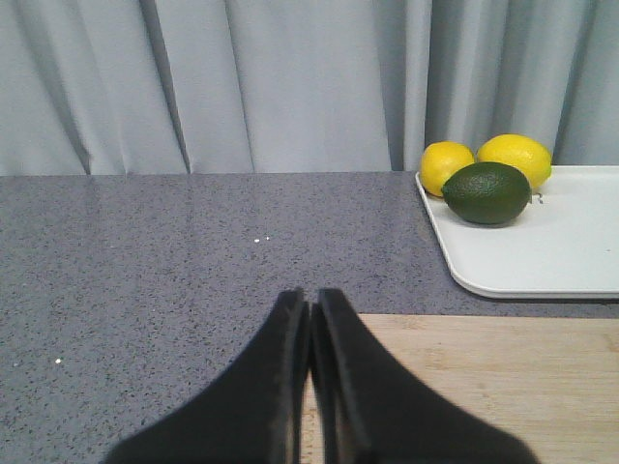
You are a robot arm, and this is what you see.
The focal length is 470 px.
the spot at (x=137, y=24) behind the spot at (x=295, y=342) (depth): 47.3 cm.
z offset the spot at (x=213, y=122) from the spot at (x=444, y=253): 18.1 cm.
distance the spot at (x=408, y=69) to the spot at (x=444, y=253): 27.0 cm.
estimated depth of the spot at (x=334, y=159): 65.5 cm.
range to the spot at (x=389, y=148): 66.0 cm.
